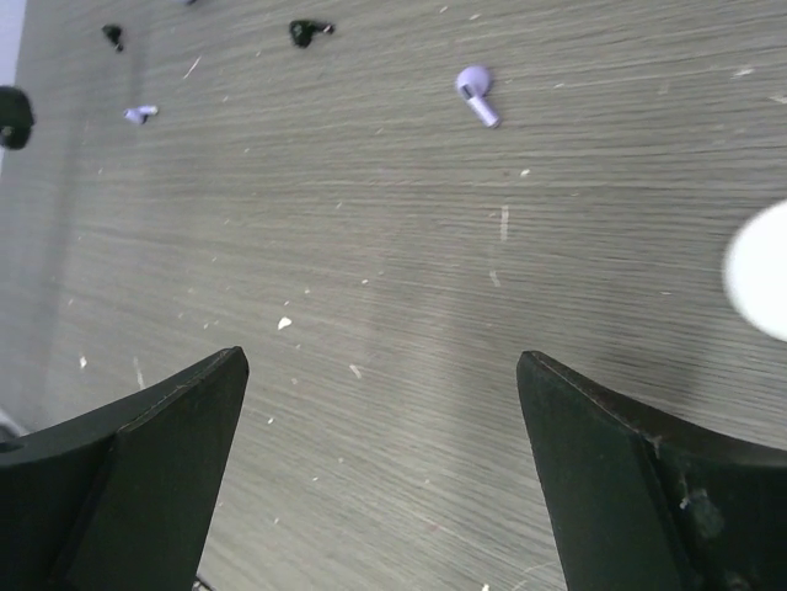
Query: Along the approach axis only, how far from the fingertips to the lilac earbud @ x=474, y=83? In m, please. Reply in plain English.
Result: Along the gripper's pointing direction, the lilac earbud @ x=474, y=83 lies ahead of the fingertips by 0.147 meters.
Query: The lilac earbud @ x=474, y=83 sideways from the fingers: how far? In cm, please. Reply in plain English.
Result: For the fingers to line up with the lilac earbud @ x=474, y=83, the hand should shift 4.4 centimeters to the right.
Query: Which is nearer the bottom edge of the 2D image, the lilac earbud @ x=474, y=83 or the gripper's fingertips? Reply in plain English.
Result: The gripper's fingertips are closer to the bottom edge than the lilac earbud @ x=474, y=83.
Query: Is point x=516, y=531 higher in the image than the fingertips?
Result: No.
